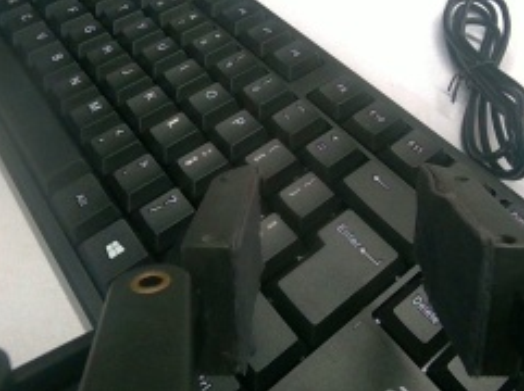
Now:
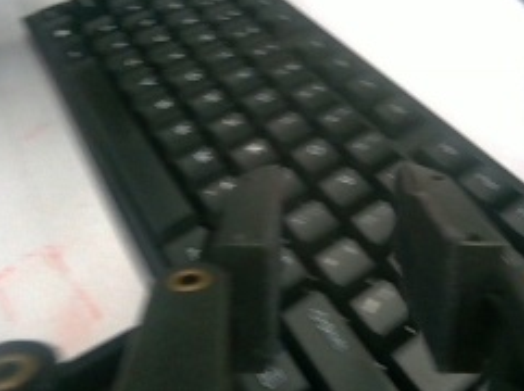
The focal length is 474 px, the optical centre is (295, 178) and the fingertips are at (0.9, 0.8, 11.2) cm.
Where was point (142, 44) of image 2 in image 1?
[38, 0]
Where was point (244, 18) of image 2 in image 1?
out of view
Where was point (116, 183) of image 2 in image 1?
[4, 138]
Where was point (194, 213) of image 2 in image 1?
[83, 161]
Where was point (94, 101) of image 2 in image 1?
out of view
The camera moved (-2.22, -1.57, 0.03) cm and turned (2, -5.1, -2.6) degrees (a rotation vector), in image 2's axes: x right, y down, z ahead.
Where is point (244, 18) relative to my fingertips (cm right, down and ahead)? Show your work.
In image 1: out of view, so can't triangulate
Depth by eye: about 24.5 cm
Right of the camera = (x - centre x) * depth / focal length = (244 - 295) * 24.5 / 474 = -2.6 cm
Down from the camera = (y - centre y) * depth / focal length = (18 - 178) * 24.5 / 474 = -8.3 cm
From the fingertips = (right, down, depth) - fingertips = (-2.6, -8.3, 24.5) - (0.9, 0.8, 11.2) = (-3.5, -9.1, 13.3) cm
Between the fingers? no
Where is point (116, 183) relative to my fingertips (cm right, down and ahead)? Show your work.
In image 1: (4, 138)
Lens distortion: small
Corrected for the turn = (4, 138) rotated by (-2, 5.1, 2.6) degrees = (61, 145)
Disparity in x = 61 - 116 = -55 px
Pixels from centre = 61 - 295 = -234 px
Depth = (focal length * move right - pixels from centre * move ahead) / disparity = (474 * (-2.22) - (-234) * 0.03) / (-55) = (-1052.28 - (-7.02)) / (-55) = -1045.26 / (-55) = 19.0 cm
Right of the camera = (x - centre x) * depth / focal length = (116 - 295) * 19.0 / 474 = -7.2 cm
Down from the camera = (y - centre y) * depth / focal length = (183 - 178) * 19.0 / 474 = 0.2 cm
From the fingertips = (right, down, depth) - fingertips = (-7.2, 0.2, 19.0) - (0.9, 0.8, 11.2) = (-8.1, -0.6, 7.8) cm
Between the fingers? no
